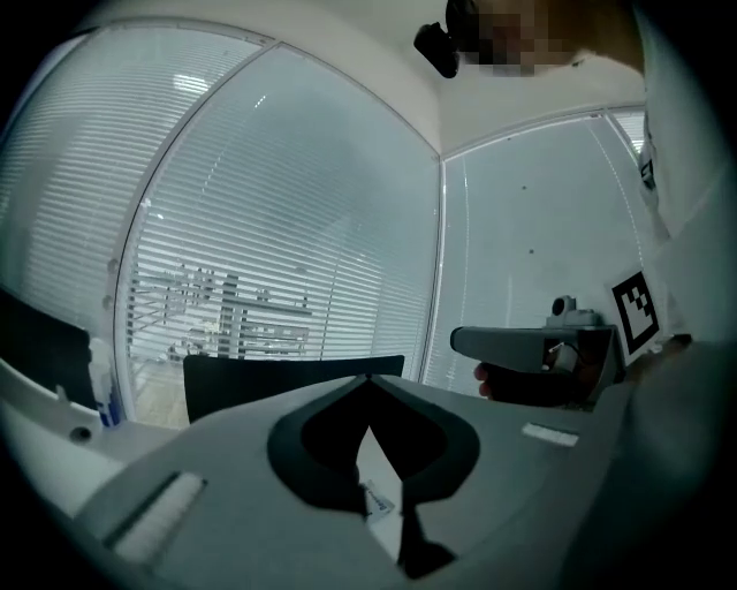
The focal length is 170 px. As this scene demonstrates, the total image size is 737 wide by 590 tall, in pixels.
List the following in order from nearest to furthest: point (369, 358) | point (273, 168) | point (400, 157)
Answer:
point (273, 168) < point (369, 358) < point (400, 157)

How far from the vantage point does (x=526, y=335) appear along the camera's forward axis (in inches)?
3.41

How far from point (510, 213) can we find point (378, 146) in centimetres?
66.1

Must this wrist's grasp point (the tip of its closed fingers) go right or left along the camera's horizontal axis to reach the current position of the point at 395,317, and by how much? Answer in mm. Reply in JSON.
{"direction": "right", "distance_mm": 105}

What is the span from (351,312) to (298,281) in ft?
0.672

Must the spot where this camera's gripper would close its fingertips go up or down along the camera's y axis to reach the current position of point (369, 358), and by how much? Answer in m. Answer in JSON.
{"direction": "down", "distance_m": 0.187}

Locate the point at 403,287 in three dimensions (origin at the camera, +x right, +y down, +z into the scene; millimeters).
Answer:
(151, -22, 736)

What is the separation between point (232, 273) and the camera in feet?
1.191

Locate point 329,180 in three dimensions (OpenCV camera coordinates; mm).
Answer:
(-127, -370, 508)

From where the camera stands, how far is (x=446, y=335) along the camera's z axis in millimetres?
806

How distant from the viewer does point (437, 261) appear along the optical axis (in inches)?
34.60

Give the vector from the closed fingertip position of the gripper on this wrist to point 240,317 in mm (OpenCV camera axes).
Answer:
(-331, 10, 268)

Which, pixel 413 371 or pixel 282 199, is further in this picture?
pixel 413 371

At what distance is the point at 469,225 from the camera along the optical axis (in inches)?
30.49

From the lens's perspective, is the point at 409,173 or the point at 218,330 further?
the point at 409,173

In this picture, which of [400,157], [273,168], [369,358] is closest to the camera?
[273,168]

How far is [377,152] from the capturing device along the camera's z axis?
2.038 feet

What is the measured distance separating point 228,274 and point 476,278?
922 mm

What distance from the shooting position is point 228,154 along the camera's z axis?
0.316 m

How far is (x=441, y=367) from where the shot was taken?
79.2cm

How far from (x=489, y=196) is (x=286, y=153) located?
2.940 ft

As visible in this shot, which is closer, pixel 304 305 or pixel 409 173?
pixel 304 305

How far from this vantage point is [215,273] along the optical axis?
339 mm

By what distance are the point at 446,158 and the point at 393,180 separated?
0.581 metres

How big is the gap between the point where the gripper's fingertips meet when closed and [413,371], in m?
0.803

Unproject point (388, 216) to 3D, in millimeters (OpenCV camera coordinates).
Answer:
(82, -311, 668)

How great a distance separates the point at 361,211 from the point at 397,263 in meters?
0.255
